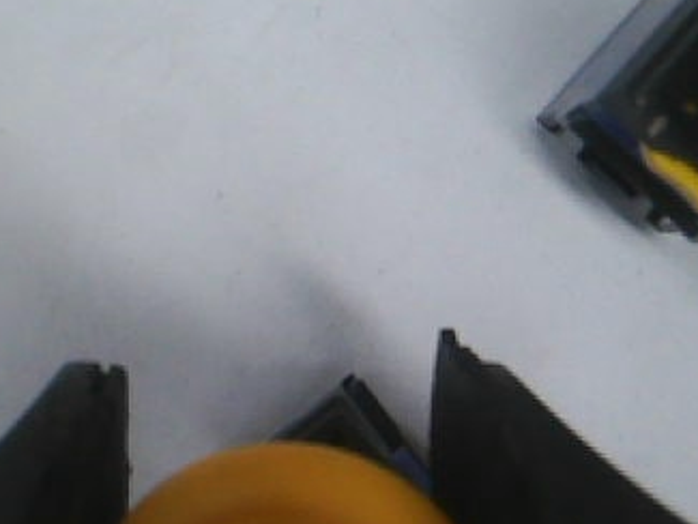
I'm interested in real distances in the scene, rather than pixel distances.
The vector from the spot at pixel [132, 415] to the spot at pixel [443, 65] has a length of 3.0 in.
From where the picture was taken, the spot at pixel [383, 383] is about 6.8 in away.
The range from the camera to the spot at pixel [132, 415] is 6.6 in.
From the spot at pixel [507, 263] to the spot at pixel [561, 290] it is 0.4 in.
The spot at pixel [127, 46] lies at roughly 6.6 in from the camera.
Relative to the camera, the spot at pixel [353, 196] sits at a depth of 6.8 in.
